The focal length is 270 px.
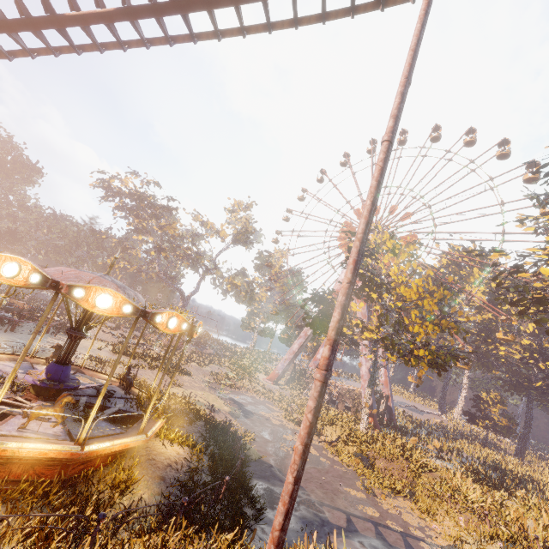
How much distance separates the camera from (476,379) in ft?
258

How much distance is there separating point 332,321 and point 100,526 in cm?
661

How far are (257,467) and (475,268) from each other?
62.5 meters

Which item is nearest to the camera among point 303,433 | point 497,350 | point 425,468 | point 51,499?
point 303,433

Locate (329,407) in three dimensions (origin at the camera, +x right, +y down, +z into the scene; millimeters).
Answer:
(6941, 16627, 34438)

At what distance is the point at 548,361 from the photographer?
124 feet

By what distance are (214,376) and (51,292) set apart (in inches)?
1585

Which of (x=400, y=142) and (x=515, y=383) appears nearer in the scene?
(x=515, y=383)

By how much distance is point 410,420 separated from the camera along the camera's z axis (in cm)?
4222

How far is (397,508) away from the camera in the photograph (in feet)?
46.7

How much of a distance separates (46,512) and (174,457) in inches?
132

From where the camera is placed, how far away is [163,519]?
21.9 ft

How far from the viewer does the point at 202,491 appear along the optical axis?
8.05 meters

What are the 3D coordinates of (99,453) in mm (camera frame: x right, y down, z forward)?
(-4481, 4591, 7047)

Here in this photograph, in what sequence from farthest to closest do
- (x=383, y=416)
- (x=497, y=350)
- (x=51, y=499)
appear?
(x=497, y=350), (x=383, y=416), (x=51, y=499)

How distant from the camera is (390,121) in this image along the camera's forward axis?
4.75 meters

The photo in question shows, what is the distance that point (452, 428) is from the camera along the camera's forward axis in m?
46.9

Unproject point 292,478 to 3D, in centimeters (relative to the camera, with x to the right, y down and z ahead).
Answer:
(23, 252, 339)

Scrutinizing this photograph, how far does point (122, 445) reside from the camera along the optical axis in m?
7.61

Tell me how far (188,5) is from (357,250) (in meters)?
9.91

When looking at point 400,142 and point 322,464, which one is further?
point 400,142

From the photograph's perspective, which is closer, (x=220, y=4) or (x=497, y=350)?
(x=220, y=4)

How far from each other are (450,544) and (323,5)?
21.3 metres
